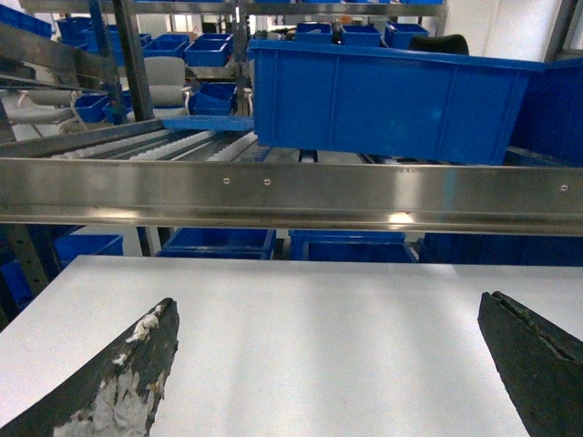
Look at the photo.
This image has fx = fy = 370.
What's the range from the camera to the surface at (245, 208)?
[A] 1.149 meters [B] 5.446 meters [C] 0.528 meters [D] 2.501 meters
[C]

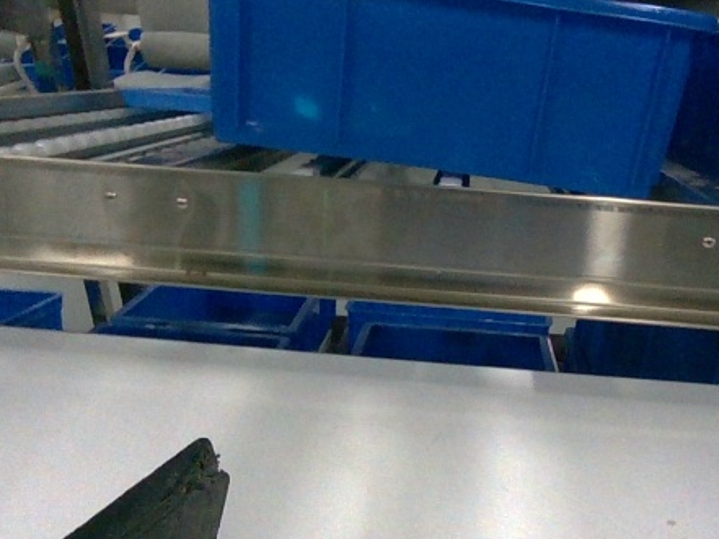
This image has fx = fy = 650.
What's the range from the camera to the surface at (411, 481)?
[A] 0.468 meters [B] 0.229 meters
[A]

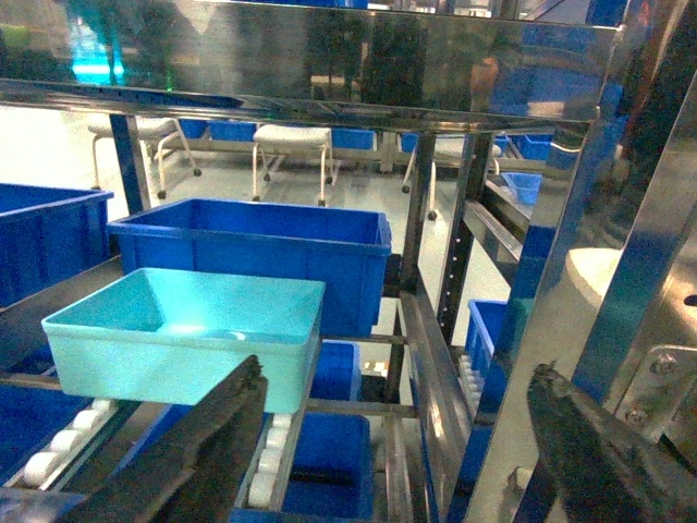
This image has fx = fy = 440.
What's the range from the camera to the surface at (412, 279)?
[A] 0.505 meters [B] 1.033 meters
[B]

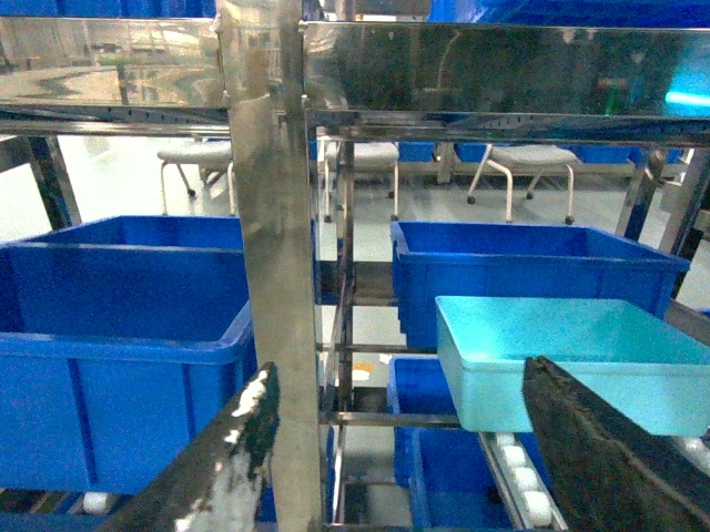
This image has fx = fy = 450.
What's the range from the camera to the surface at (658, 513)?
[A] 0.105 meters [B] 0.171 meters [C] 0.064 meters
[C]

